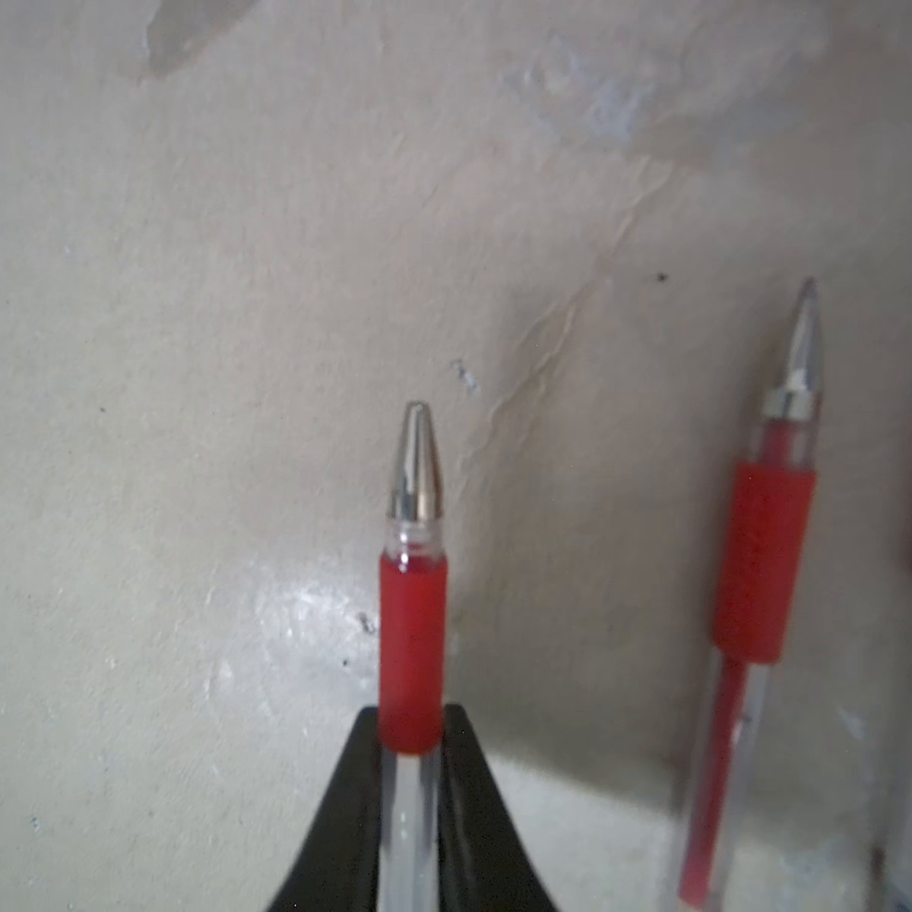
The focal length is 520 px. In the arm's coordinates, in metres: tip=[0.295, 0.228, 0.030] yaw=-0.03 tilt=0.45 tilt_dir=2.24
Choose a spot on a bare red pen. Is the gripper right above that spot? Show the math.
Bare red pen: at (412, 562)
Spot straight below the gripper: (406, 743)
Gap right in the image ≈ 0.004 m
Gap up in the image ≈ 0.037 m
Image right, in the arm's axes = (cos(yaw), sin(yaw)) = (cos(-0.03), sin(-0.03)) = (1.000, -0.030)
Image up, in the arm's axes = (-sin(yaw), cos(yaw)) = (0.030, 1.000)
Move = gap right × image right + gap up × image up = 0.004 × (1.000, -0.030) + 0.037 × (0.030, 1.000) = (0.005, 0.037) m
New position = tip + move = (0.295, 0.228) + (0.005, 0.037) = (0.300, 0.265) m
Length of the move = √(0.005² + 0.037²) = 0.037 m
Lined up (within 0.02 m)? 0.037 ≥ 0.02, so no
